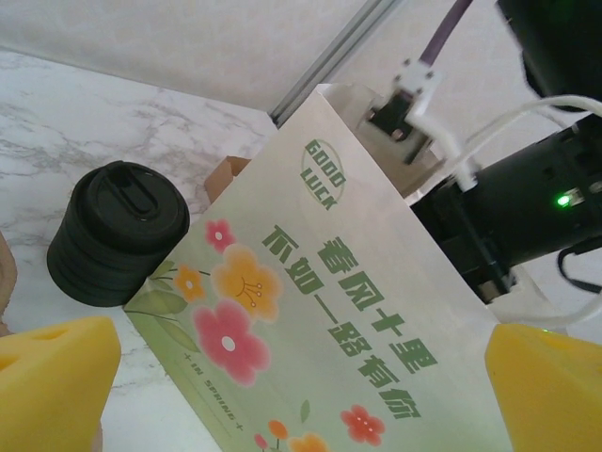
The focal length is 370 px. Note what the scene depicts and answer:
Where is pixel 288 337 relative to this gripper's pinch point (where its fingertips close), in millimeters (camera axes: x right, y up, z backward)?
(-8, -44, -145)

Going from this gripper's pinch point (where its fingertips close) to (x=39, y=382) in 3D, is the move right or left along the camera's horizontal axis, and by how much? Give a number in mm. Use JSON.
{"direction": "left", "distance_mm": 50}

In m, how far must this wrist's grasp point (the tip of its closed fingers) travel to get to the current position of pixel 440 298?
0.109

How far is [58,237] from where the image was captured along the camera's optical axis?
29.0 centimetres

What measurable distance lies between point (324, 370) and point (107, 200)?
0.641ft

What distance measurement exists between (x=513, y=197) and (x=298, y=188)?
10.8 cm

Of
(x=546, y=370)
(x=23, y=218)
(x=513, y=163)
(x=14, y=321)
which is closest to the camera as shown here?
(x=546, y=370)

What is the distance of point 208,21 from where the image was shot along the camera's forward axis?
0.533m

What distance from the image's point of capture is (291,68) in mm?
720

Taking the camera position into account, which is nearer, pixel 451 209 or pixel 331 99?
pixel 451 209

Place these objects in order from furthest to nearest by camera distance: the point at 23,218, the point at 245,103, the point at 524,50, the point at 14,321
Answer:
1. the point at 245,103
2. the point at 23,218
3. the point at 14,321
4. the point at 524,50

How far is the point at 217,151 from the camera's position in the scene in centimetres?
56.9

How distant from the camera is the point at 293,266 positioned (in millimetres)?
220

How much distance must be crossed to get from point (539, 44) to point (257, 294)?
0.650 ft

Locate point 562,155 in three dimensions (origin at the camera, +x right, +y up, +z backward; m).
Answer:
(0.122, 0.032, -0.169)

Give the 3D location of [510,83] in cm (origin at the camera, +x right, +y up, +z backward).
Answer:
(33.2, 22.2, -57.5)

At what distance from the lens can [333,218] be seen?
196mm

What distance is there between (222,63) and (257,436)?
1.822 feet

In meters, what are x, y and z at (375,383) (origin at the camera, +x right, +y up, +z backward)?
(0.045, -0.095, -0.218)

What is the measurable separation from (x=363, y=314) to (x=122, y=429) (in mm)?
212

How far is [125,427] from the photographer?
27.8 cm

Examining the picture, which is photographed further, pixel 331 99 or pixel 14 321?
pixel 14 321

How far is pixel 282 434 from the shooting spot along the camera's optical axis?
0.904 feet

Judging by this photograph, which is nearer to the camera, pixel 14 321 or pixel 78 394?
pixel 78 394

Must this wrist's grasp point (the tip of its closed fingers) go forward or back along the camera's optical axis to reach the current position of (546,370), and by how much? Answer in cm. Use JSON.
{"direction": "back", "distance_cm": 2.2}

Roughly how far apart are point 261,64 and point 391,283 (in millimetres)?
587

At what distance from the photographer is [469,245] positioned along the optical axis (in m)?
0.175
